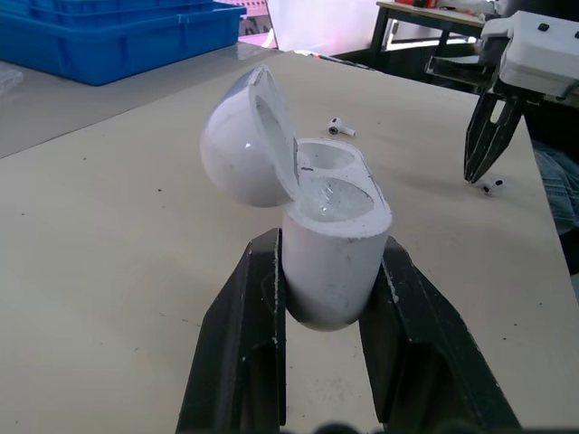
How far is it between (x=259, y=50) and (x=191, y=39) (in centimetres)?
15.5

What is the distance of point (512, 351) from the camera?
17.2cm

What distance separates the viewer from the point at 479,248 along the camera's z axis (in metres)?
0.24

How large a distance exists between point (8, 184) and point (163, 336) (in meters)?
0.16

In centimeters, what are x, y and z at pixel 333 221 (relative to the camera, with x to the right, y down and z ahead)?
(0.8, 0.1, 6.6)

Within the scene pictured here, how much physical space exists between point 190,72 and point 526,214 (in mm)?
424

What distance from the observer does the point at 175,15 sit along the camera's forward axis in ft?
1.54

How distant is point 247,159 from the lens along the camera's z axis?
0.06m

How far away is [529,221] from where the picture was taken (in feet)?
0.89

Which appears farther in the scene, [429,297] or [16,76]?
[16,76]

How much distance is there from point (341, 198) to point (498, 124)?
0.24 meters

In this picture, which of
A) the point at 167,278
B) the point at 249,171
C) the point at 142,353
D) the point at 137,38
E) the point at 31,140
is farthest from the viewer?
the point at 137,38

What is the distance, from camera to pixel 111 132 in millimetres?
306

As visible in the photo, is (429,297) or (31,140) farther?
(31,140)

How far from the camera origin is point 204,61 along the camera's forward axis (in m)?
0.53

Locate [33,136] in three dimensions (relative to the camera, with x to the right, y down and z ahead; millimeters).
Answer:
(-206, -65, 282)

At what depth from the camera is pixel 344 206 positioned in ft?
0.23

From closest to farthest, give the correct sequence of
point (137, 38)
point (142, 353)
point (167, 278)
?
point (142, 353) < point (167, 278) < point (137, 38)

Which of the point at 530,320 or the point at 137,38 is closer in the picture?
the point at 530,320

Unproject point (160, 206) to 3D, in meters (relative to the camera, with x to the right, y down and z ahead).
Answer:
(-0.083, -0.007, 0.228)

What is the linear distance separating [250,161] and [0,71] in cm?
41.0

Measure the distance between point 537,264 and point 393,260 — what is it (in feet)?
0.69

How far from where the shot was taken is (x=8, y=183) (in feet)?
0.75
